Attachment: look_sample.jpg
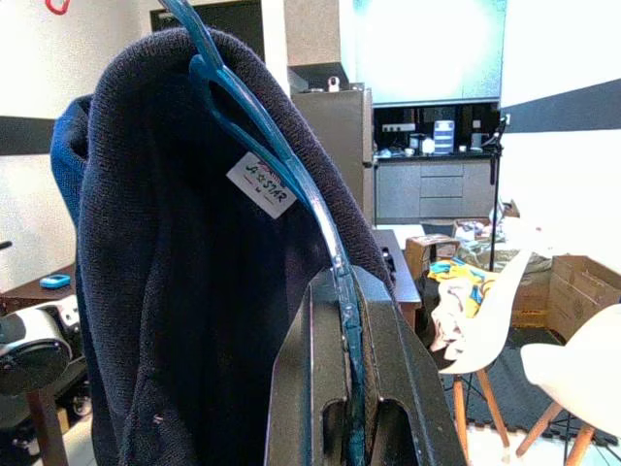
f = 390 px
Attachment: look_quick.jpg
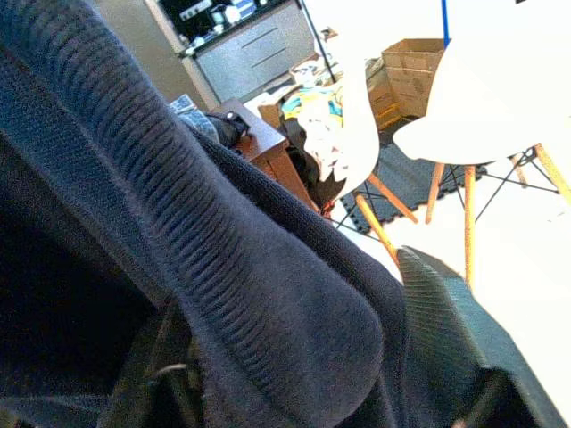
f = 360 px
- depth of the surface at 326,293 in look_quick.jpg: 69 millimetres
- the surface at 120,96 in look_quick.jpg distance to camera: 58 millimetres
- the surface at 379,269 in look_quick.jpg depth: 102 millimetres
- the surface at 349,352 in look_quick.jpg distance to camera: 69 millimetres
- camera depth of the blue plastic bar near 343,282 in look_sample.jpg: 82 millimetres
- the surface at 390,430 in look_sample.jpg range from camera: 64 millimetres
